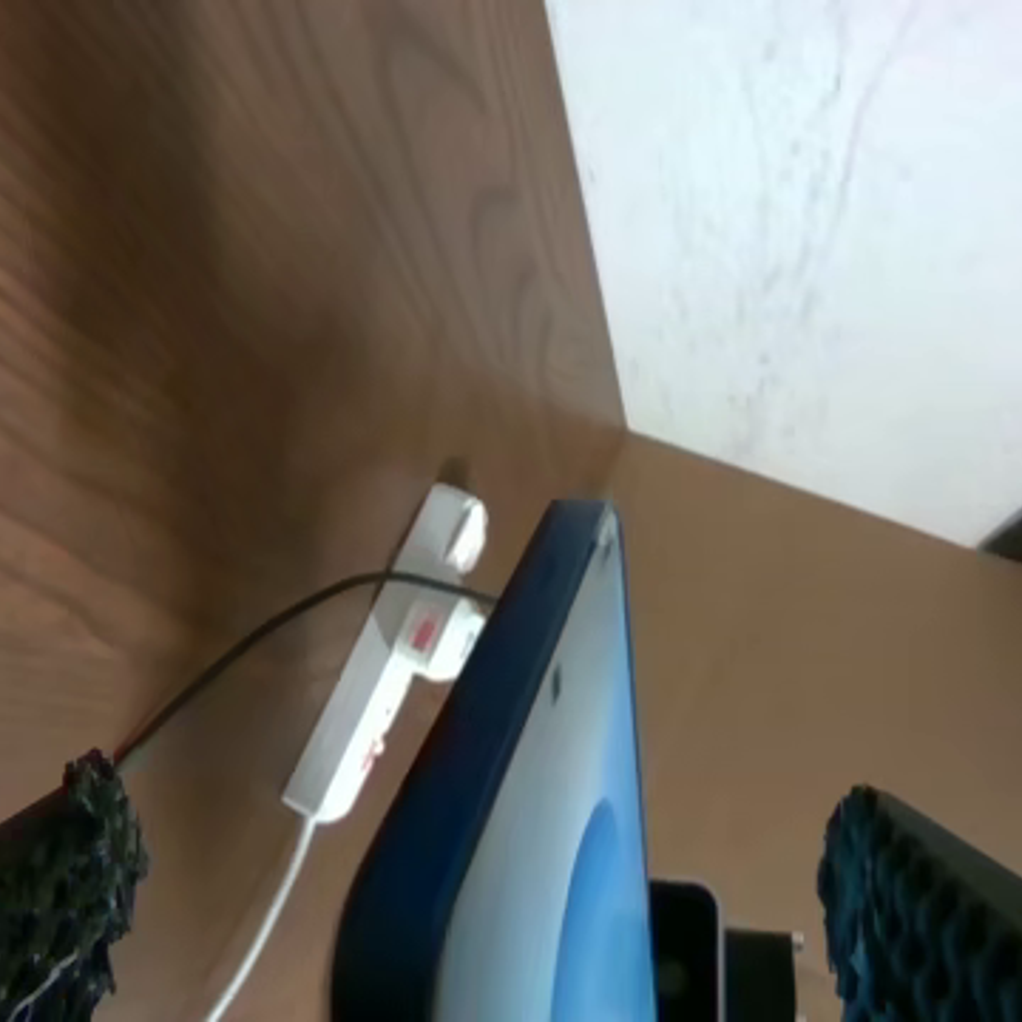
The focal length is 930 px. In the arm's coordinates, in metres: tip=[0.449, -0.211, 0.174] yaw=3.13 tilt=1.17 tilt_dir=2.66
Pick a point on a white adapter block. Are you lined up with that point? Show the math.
White adapter block: pixel (415, 637)
Going straight down, the gripper lands at: (474, 838)
Gap right in the picture ≈ 0.200 m (as if seen from straight overhead; perspective puts the point's pixel left of the landing spot)
Gap up in the picture ≈ -0.351 m (as if seen from straight overhead; perspective puts the point's pixel above the landing spot)
Picture right, in the arm's axes = (cos(yaw), sin(yaw)) = (cos(3.13), sin(3.13)) = (-1.000, 0.012)
Picture up, in the arm's axes = (-sin(yaw), cos(yaw)) = (-0.012, -1.000)
Move = gap right × picture right + gap up × picture up = 0.200 × (-1.000, 0.012) + (-0.351) × (-0.012, -1.000) = (-0.196, 0.353) m
Goal = tip + move = (0.449, -0.211) + (-0.196, 0.353) = (0.253, 0.142) m
Distance to move = √((-0.196)² + 0.353²) = 0.404 m
Lined up (within 0.02 m)? 0.404 ≥ 0.02, so no
